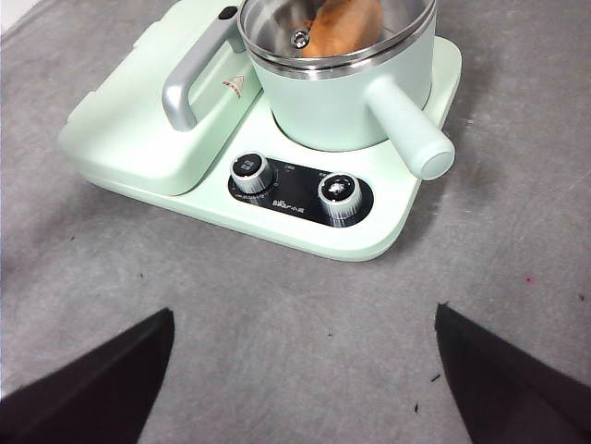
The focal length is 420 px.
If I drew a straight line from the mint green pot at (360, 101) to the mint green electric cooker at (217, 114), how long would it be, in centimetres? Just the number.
14.3
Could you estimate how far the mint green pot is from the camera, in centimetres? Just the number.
32.0
